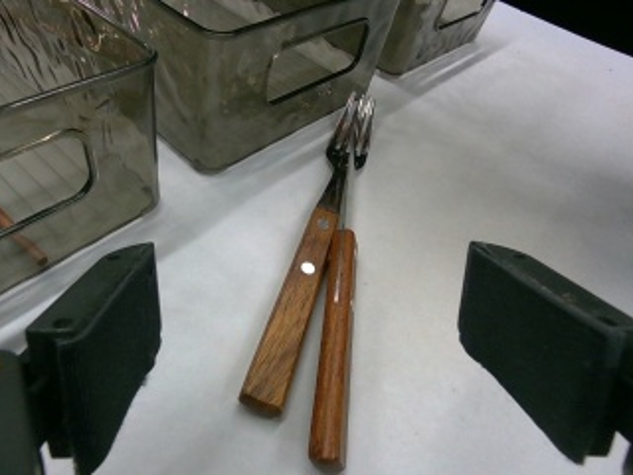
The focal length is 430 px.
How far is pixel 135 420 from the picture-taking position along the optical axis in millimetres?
140

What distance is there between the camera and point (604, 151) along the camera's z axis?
333mm

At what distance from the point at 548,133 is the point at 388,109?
12.4 cm

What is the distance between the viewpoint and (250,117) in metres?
0.217

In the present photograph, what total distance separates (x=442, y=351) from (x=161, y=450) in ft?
0.386

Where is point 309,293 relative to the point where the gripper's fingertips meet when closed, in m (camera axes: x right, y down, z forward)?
(-0.002, 0.016, 0.063)

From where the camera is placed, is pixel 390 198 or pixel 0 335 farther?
pixel 390 198

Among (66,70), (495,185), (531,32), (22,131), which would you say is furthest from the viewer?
(531,32)

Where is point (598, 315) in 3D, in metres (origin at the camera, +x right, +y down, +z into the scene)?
(0.044, 0.012, 0.071)

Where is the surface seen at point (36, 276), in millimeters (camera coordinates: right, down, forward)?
(-113, 16, 163)

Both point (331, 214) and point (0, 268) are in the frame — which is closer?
point (0, 268)

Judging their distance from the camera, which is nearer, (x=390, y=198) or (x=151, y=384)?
(x=151, y=384)

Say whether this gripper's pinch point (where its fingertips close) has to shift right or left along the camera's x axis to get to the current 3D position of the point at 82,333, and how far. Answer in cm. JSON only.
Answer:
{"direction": "left", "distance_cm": 3.4}

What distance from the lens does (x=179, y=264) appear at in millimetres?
185

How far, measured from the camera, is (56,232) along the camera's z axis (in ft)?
0.514

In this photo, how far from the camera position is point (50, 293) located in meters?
0.161

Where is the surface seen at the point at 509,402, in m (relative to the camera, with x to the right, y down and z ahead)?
(0.077, 0.066, 0.179)

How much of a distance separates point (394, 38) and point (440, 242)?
0.554 feet

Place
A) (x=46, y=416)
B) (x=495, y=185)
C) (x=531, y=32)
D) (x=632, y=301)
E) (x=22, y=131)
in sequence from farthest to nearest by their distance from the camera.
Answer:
(x=531, y=32) > (x=495, y=185) > (x=632, y=301) > (x=22, y=131) > (x=46, y=416)

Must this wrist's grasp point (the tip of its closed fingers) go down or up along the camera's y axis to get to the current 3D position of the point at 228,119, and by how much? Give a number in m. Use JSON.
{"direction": "up", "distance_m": 0.064}

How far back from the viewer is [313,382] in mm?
164

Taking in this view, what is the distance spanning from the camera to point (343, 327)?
166mm

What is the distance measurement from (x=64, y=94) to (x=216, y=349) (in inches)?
4.07

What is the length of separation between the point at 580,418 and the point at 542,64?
42.8cm

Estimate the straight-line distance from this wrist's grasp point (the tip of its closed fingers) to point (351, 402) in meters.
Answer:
0.075

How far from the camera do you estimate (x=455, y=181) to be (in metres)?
0.269

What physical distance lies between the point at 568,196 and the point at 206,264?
0.758 ft
